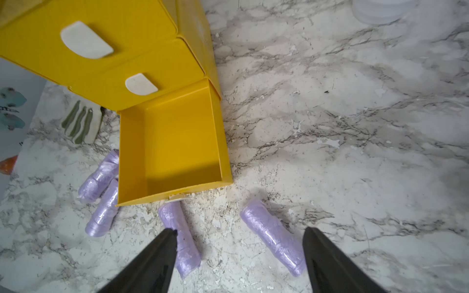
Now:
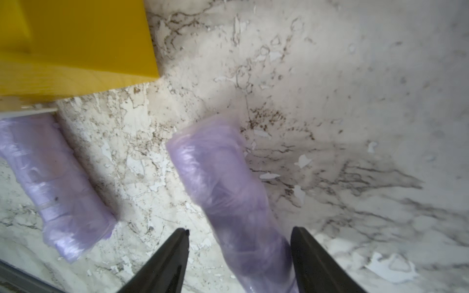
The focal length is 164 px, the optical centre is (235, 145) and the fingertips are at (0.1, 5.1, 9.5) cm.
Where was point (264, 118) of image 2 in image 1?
[273, 195]
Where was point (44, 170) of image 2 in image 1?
[180, 225]
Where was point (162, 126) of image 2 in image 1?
[231, 202]
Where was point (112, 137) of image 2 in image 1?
[207, 209]
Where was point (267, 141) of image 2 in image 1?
[275, 204]
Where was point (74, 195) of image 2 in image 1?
[189, 238]
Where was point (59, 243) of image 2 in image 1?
[182, 263]
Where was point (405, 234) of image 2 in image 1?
[337, 239]
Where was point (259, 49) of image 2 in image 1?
[268, 172]
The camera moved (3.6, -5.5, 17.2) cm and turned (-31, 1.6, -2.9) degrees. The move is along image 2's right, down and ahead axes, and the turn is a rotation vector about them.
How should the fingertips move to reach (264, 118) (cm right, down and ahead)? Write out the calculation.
Match in image 1: (273, 195)
Lens distortion: small, but non-square pixels can throw off triangulation
Depth by eye ≈ 9.7 cm
Right of the camera = (x - centre x) * depth / focal length = (264 - 235) * 9.7 / 164 = 1.7 cm
Down from the camera = (y - centre y) * depth / focal length = (118 - 145) * 9.7 / 164 = -1.6 cm
From the fingertips = (right, down, depth) - fingertips = (1.7, -1.6, 9.7) - (0.1, 5.1, 9.5) = (1.6, -6.7, 0.2) cm
Would the fingertips close on that exact spot? no
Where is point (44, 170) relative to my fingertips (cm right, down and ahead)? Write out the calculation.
Match in image 1: (180, 225)
Lens distortion: small
With the camera's turn undone = (180, 225) rotated by (31, -1.6, 2.9) degrees = (179, 128)
Parallax in x = 179 - 44 = 135 px
Pixels from centre = 179 - 235 = -56 px
Depth = (focal length * move right - pixels from centre * move ahead) / parallax = (164 * 3.6 - (-56) * 17.2) / 135 = (590.4 - (-963.2)) / 135 = 1553.6 / 135 = 11.5 cm
Right of the camera ≈ -13.4 cm
Down from the camera ≈ 1.6 cm
From the fingertips = (right, down, depth) - fingertips = (-13.4, 1.6, 11.5) - (0.1, 5.1, 9.5) = (-13.5, -3.5, 2.0) cm
Would the fingertips close on that exact spot? no
